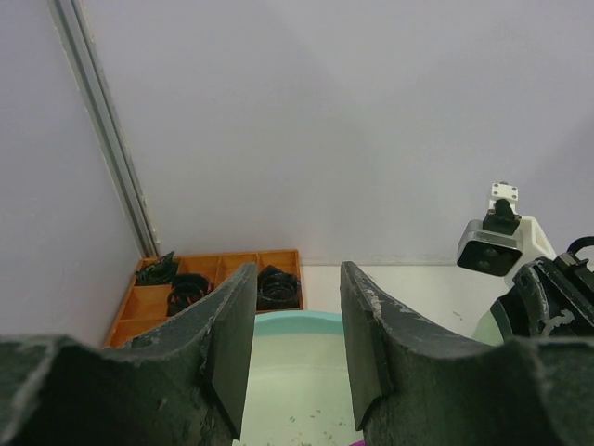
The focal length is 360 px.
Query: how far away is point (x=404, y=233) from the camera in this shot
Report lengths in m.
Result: about 0.781 metres
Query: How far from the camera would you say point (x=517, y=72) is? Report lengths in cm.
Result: about 58.1 centimetres
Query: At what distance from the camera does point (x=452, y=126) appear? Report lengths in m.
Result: about 0.637 metres
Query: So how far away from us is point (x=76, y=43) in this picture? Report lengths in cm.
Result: about 54.7 centimetres
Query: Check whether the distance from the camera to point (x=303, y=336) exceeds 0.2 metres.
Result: yes
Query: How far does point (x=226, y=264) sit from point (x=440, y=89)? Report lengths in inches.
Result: about 21.5 inches
